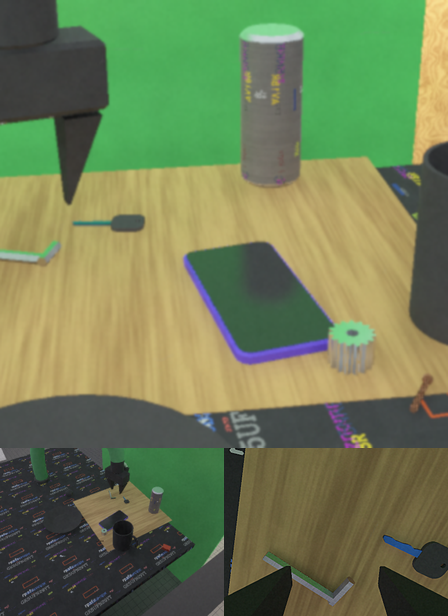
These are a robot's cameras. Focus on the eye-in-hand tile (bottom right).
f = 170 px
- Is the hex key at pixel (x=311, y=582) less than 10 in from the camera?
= yes
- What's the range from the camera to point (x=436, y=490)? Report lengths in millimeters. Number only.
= 119
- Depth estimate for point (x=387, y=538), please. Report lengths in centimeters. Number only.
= 12.6
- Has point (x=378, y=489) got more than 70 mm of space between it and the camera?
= yes
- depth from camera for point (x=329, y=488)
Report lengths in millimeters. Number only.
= 119
